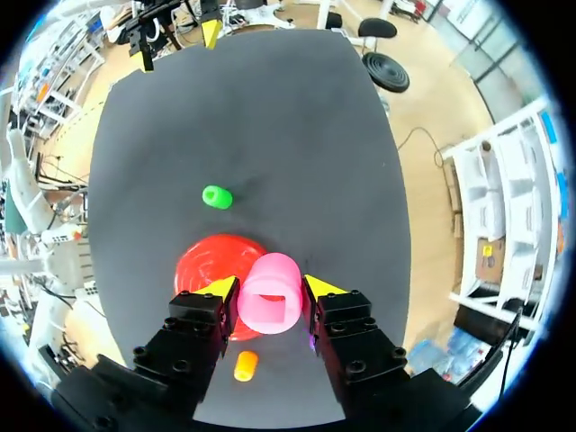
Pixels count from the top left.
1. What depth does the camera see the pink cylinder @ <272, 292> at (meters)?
0.083 m or so.
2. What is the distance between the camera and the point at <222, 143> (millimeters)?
About 287 mm.
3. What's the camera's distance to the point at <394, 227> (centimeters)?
26.2 cm or so.
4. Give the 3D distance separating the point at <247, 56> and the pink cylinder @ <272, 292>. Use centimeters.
Approximately 42.8 cm.
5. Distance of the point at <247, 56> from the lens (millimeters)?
It's 302 mm away.
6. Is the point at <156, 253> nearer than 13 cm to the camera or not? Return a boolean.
False
